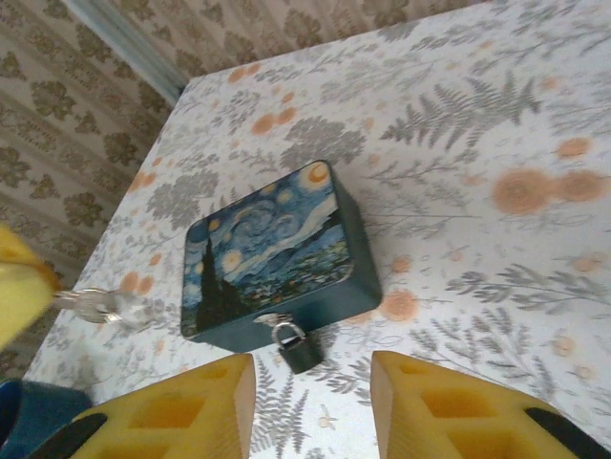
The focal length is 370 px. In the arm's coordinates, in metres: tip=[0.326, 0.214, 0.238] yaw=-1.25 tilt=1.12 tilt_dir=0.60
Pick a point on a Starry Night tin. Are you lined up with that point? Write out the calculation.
Starry Night tin: pixel (284, 251)
Going straight down, the gripper lands at: (471, 441)
Gap right in the picture ~ -0.103 m
Gap up in the picture ~ 0.143 m
Picture right, in the arm's axes = (cos(yaw), sin(yaw)) = (cos(-1.25), sin(-1.25)) = (0.315, -0.949)
Picture up, in the arm's axes = (-sin(yaw), cos(yaw)) = (0.949, 0.315)
Move = gap right * picture right + gap up * picture up = -0.103 * (0.315, -0.949) + 0.143 * (0.949, 0.315) = (0.103, 0.143) m
Goal = tip + move = (0.326, 0.214) + (0.103, 0.143) = (0.429, 0.357) m
Distance to move = sqrt(0.103**2 + 0.143**2) = 0.176 m
Lined up (within 0.02 m)? 0.176 >= 0.02, so no
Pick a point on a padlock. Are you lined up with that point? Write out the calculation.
Padlock: pixel (300, 353)
Going straight down, the gripper lands at: (471, 441)
Gap right in the picture ~ -0.119 m
Gap up in the picture ~ 0.072 m
Picture right, in the arm's axes = (cos(yaw), sin(yaw)) = (cos(-1.25), sin(-1.25)) = (0.315, -0.949)
Picture up, in the arm's axes = (-sin(yaw), cos(yaw)) = (0.949, 0.315)
Move = gap right * picture right + gap up * picture up = -0.119 * (0.315, -0.949) + 0.072 * (0.949, 0.315) = (0.031, 0.136) m
Goal = tip + move = (0.326, 0.214) + (0.031, 0.136) = (0.357, 0.350) m
Distance to move = sqrt(0.031**2 + 0.136**2) = 0.139 m
Lined up (within 0.02 m)? 0.139 >= 0.02, so no
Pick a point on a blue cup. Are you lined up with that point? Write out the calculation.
Blue cup: pixel (34, 408)
Going straight down, the gripper lands at: (471, 441)
Gap right in the picture ~ -0.419 m
Gap up in the picture ~ 0.046 m
Picture right, in the arm's axes = (cos(yaw), sin(yaw)) = (cos(-1.25), sin(-1.25)) = (0.315, -0.949)
Picture up, in the arm's axes = (-sin(yaw), cos(yaw)) = (0.949, 0.315)
Move = gap right * picture right + gap up * picture up = -0.419 * (0.315, -0.949) + 0.046 * (0.949, 0.315) = (-0.088, 0.412) m
Goal = tip + move = (0.326, 0.214) + (-0.088, 0.412) = (0.238, 0.626) m
Distance to move = sqrt((-0.088)**2 + 0.412**2) = 0.421 m
Lined up (within 0.02 m)? 0.421 >= 0.02, so no
